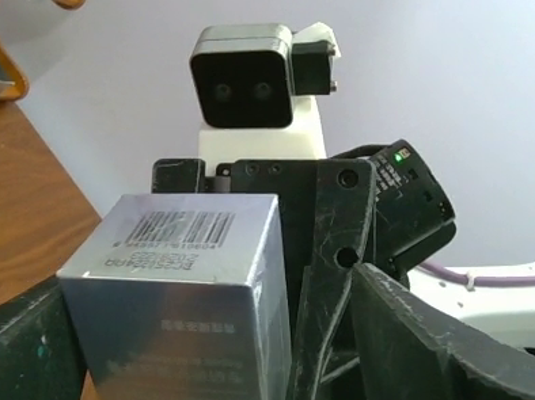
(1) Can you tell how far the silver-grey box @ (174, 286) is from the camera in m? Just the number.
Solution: 0.107
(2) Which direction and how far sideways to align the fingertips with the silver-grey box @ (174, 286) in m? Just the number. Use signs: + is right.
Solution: -0.008
